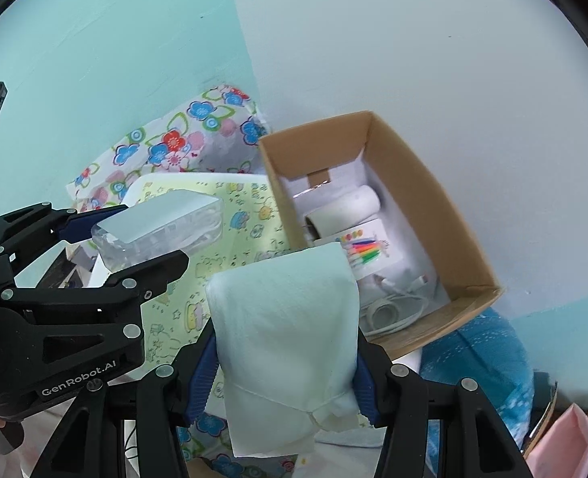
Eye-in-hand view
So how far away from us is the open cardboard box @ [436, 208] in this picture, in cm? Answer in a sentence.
It's 21 cm away.
